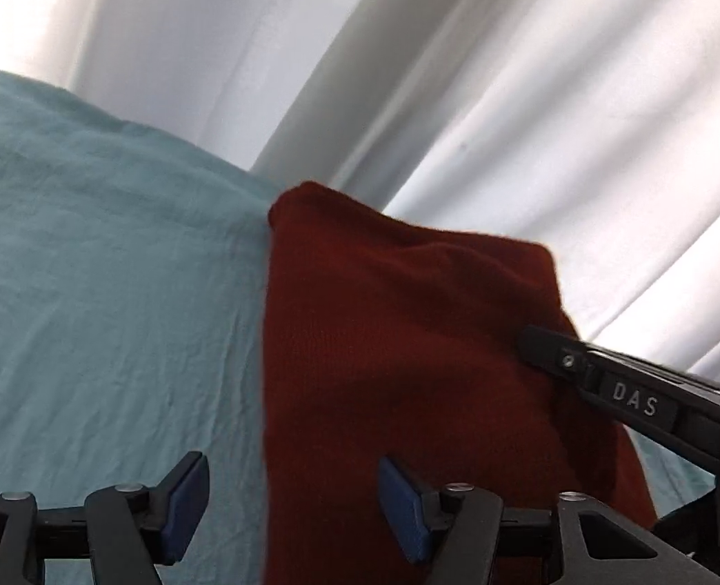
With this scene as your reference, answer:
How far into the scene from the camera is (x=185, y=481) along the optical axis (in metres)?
0.111

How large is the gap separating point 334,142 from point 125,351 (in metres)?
0.276

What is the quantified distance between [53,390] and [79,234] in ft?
0.359

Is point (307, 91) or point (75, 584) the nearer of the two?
point (75, 584)

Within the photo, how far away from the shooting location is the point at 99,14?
352 mm

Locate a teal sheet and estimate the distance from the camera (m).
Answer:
(12, 297), 0.210 m

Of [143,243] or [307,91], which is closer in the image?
[143,243]

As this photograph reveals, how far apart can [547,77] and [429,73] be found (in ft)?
0.404

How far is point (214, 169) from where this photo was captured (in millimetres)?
390

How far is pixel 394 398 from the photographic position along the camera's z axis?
0.641 feet

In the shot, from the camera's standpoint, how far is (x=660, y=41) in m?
0.402

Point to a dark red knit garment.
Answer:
[393, 354]

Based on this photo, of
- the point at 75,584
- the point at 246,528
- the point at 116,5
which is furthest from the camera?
the point at 116,5

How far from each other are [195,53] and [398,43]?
16.8cm

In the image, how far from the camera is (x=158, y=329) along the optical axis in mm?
246

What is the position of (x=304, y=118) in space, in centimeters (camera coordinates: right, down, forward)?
(-4.3, -14.6, 41.8)

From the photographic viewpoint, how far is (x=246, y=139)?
0.448 meters

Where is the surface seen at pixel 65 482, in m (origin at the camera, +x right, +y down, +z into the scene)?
(-0.111, 0.071, 0.165)

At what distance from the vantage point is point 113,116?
37.6 centimetres
